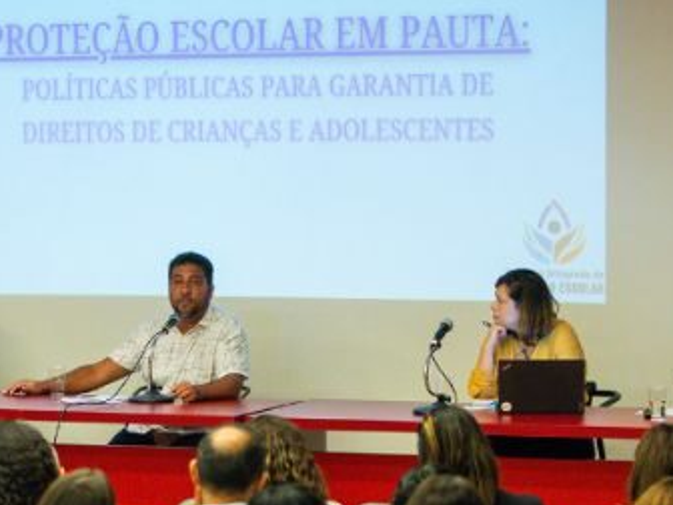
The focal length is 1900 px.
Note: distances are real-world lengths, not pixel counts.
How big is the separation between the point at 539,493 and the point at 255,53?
269 centimetres

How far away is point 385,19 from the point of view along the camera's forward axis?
8423 millimetres

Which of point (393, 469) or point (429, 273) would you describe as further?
point (429, 273)

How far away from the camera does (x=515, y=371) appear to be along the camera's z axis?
6865 millimetres

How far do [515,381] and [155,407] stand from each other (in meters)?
1.38

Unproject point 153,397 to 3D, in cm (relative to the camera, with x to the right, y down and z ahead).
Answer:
(-71, 57, 738)

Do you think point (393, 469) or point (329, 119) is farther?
point (329, 119)

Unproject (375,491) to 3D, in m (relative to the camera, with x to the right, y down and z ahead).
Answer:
(0.14, 0.88, 6.99)

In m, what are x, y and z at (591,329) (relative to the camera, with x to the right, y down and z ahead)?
(1.10, 0.34, 8.36)

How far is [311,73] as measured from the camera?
8524 millimetres

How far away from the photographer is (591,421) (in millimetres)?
6769

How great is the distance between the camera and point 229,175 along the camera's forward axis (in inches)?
340

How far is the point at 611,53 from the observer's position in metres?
8.26

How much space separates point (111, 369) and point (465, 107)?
192 centimetres

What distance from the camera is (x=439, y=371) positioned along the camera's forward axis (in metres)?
8.31

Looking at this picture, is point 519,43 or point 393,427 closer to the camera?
point 393,427

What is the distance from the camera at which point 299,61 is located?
28.0 feet

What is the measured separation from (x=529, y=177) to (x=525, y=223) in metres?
0.20

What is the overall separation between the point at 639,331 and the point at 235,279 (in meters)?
1.82

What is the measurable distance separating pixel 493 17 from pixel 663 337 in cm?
156

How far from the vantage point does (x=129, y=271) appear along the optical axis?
346 inches
